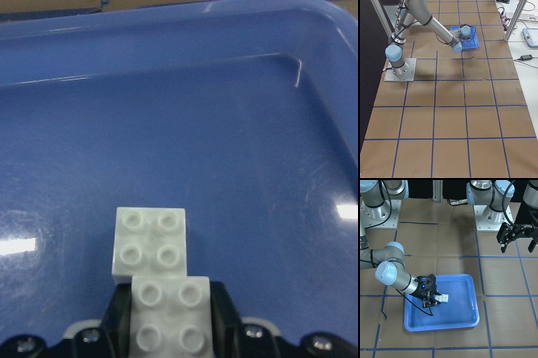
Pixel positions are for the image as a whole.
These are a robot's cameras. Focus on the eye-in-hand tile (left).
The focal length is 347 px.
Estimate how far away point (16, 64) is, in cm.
22.2
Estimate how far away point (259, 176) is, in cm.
19.2
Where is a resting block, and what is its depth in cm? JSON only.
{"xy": [150, 242], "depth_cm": 15.2}
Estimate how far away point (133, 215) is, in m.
0.158
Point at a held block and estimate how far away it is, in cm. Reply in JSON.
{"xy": [171, 317], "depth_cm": 13.3}
